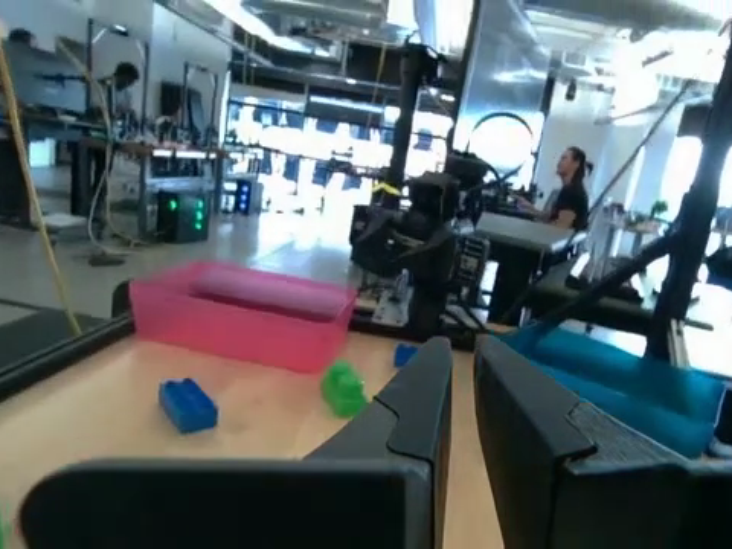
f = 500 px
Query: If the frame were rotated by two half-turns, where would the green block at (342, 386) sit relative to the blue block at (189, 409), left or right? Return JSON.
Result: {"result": "right"}
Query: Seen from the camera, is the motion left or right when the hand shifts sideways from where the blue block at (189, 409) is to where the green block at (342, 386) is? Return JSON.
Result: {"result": "right"}
